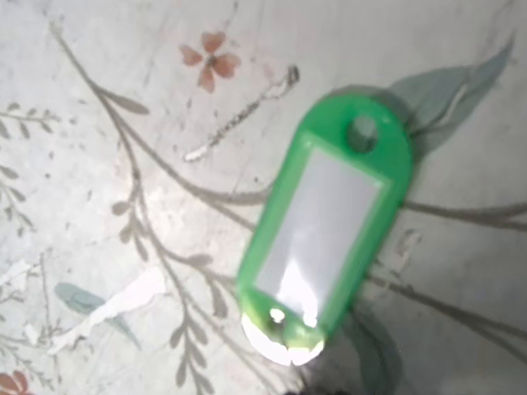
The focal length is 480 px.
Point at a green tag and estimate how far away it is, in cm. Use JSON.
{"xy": [342, 182], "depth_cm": 8.2}
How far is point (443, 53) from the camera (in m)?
0.079
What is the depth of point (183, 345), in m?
0.107
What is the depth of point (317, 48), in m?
0.084
